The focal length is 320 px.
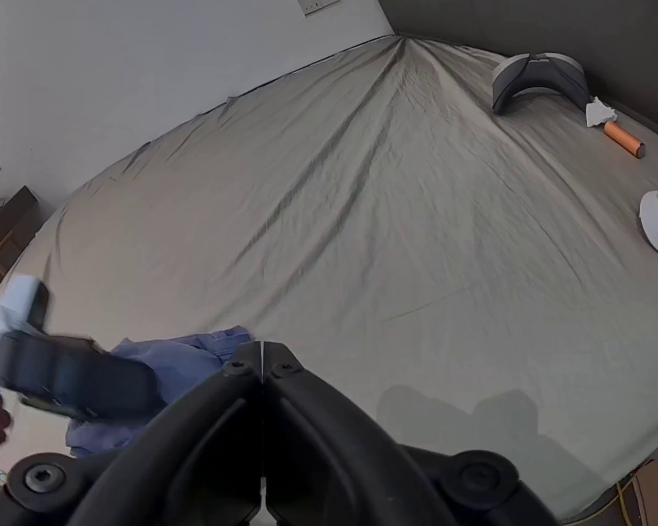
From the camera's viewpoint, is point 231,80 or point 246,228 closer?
point 246,228

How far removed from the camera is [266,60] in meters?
1.153

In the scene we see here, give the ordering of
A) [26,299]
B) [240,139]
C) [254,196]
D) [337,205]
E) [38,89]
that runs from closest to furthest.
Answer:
[26,299], [337,205], [254,196], [240,139], [38,89]

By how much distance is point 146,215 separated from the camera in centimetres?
67.4

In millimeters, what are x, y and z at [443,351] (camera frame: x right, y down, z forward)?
(97, 75, 253)

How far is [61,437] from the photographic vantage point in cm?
28.3

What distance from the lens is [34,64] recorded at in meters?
0.845

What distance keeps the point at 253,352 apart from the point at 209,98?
4.752 ft

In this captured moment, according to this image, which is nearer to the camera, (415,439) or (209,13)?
(415,439)

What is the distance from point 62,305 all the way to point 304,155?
62.1 cm

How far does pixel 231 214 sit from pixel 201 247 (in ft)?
0.269

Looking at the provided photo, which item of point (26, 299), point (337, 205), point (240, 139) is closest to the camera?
point (26, 299)

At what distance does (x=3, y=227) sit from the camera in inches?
43.40

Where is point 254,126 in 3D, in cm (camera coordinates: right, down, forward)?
(-20.7, -39.2, 82.6)

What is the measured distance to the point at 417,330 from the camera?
27.4 cm

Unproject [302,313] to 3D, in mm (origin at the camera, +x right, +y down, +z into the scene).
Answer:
(-27, 53, 331)

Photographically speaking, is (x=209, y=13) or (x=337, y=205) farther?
(x=209, y=13)

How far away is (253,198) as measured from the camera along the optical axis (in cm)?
53.5

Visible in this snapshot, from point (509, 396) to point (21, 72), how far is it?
6.764 feet

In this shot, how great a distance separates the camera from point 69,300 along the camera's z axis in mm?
523

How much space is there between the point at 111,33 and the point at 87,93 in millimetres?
340

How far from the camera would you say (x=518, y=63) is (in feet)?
1.160

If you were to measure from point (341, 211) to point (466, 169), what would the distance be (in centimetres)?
17.8
